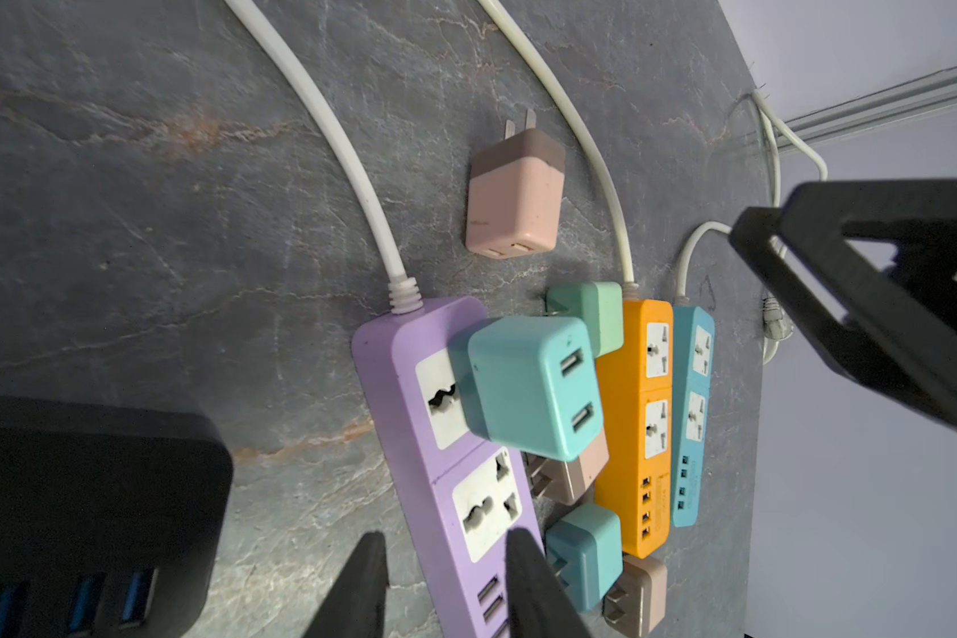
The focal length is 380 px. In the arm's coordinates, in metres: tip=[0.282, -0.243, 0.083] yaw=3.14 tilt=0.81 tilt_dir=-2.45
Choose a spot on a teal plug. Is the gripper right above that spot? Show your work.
Teal plug: pixel (529, 388)
Spot straight below the gripper: (319, 478)
Offset right in the picture ≈ 0.039 m
Offset up in the picture ≈ 0.036 m
Picture right, in the arm's axes = (cos(yaw), sin(yaw)) = (cos(3.14), sin(3.14)) = (-1.000, 0.002)
Picture up, in the arm's axes = (-sin(yaw), cos(yaw)) = (-0.002, -1.000)
Move = offset right × picture right + offset up × picture up = 0.039 × (-1.000, 0.002) + 0.036 × (-0.002, -1.000) = (-0.039, -0.036) m
New position = tip + move = (0.282, -0.243) + (-0.039, -0.036) = (0.243, -0.279) m
Length of the move = √((-0.039)² + (-0.036)²) = 0.053 m
Lined up (within 0.02 m)? 0.053 ≥ 0.02, so no
